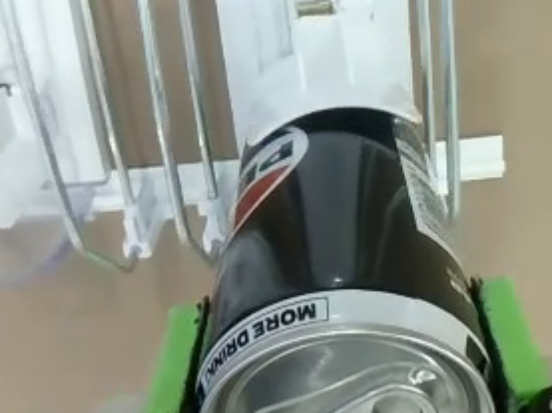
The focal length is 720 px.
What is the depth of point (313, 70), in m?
0.201
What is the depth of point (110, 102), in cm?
25.3
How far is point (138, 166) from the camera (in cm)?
26.5
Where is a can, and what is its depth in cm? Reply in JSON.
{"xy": [343, 400], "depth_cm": 11.4}
